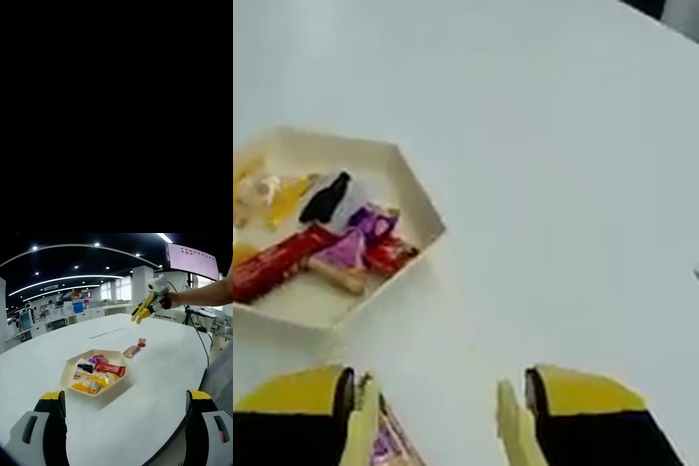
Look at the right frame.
<question>Range to the surface at column 594, row 287?</question>
<answer>35.5 cm</answer>
<question>distance the surface at column 436, row 155 and the surface at column 447, row 10</question>
<answer>52.9 cm</answer>
<question>how far away is the surface at column 570, row 146 from the camera in this shot</question>
<answer>50.8 cm</answer>
<question>the surface at column 504, row 284 further from lens than the surface at column 447, row 10</question>
<answer>no</answer>
<question>I need to know if the surface at column 688, row 354 is closer than 55 cm to the camera.</question>
<answer>yes</answer>
<question>How far back from the lens is the surface at column 436, row 155?</question>
<answer>45.8 cm</answer>
<question>Tell me if the surface at column 513, row 36 is nearer to the camera than 30 cm.</question>
<answer>no</answer>
